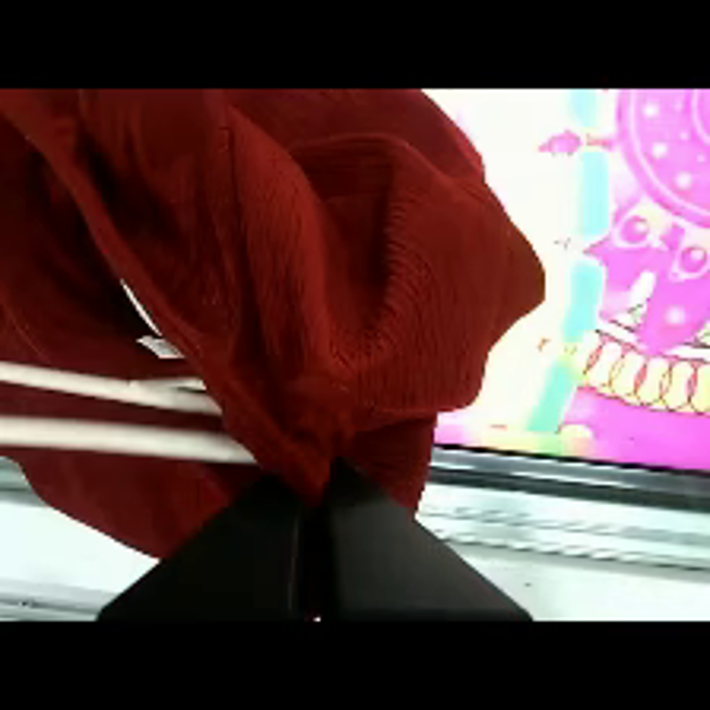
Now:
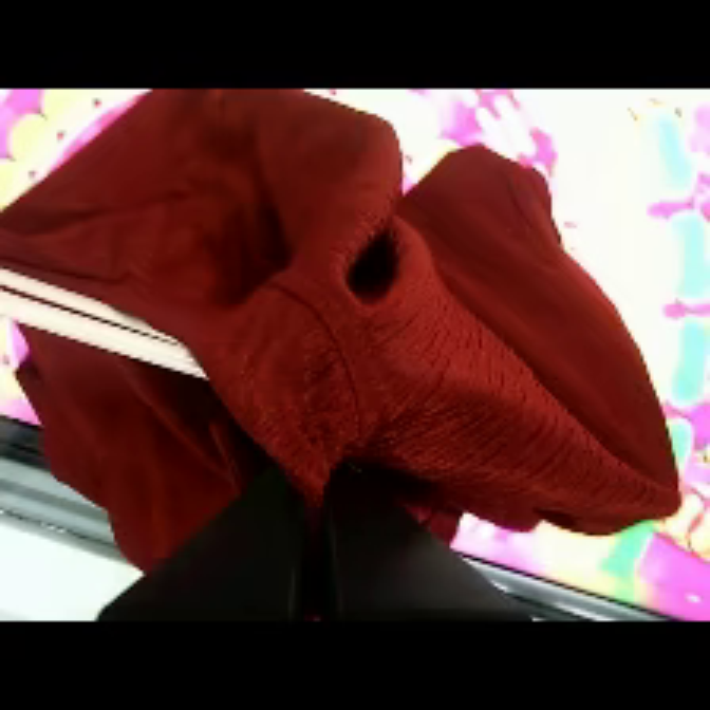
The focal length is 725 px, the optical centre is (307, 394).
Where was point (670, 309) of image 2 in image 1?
[551, 159]
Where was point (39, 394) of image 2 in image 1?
out of view
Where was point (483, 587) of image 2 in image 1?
on the gripper
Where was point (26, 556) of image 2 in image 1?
out of view
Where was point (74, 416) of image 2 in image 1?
out of view
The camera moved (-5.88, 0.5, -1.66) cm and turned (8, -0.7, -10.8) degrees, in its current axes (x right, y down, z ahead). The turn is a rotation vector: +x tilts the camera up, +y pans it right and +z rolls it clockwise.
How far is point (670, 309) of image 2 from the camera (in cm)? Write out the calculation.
Same point in image 1: (551, 159)
Lens distortion: small
Corrected for the turn = (551, 159) rotated by (-8, 0.7, 10.8) degrees = (583, 314)
Shift in x = 583 − 670 = -87 px
Pixels from centre = 583 − 307 = 276 px
Depth = (focal length × move right − pixels from centre × move ahead) ÷ shift = (725 × (-5.88) − 276 × (-1.66)) ÷ (-87) = (-4263 − (-458.16)) ÷ (-87) = -3804.84 ÷ (-87) = 43.7 cm
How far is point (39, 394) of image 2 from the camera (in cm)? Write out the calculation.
Same point in image 1: out of view, so can't triangulate
Depth ≈ 51.1 cm
